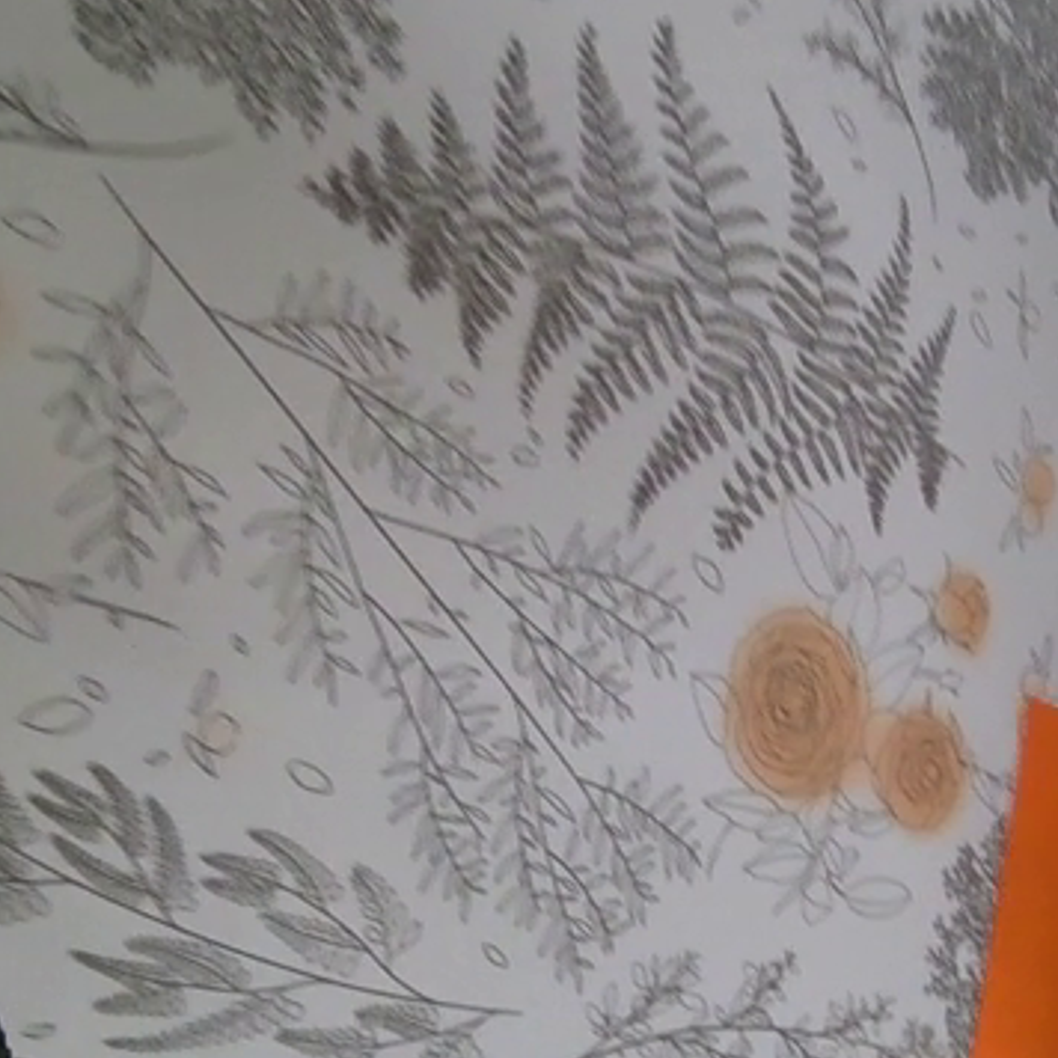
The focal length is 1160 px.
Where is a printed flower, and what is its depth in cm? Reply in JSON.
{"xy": [794, 687], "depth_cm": 24.3}
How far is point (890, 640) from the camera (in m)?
0.259
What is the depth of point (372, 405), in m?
0.194
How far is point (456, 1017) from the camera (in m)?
0.199
